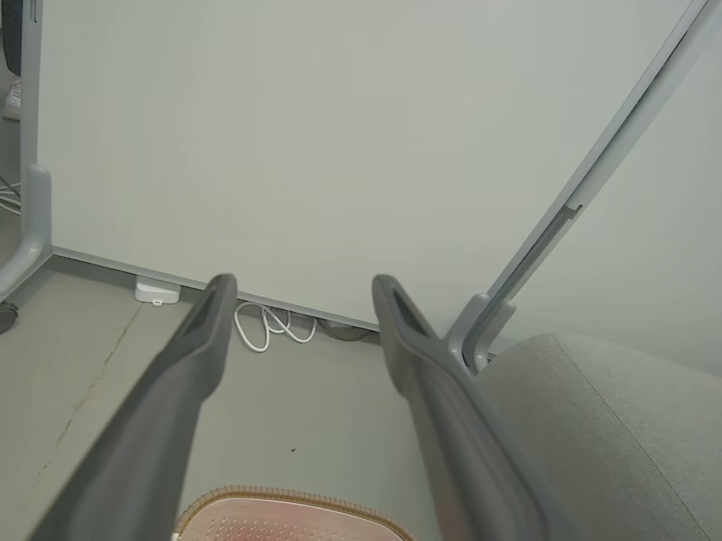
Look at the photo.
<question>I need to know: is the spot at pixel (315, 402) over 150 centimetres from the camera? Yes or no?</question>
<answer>No.</answer>
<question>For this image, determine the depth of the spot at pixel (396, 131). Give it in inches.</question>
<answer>About 25.3 inches.</answer>
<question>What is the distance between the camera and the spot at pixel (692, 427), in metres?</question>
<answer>About 0.488 metres.</answer>
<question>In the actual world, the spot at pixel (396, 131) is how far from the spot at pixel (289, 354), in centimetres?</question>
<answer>About 50.4 centimetres.</answer>
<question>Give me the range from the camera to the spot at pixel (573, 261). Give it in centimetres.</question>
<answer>About 86.9 centimetres.</answer>
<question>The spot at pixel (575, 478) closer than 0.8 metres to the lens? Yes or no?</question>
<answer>Yes.</answer>
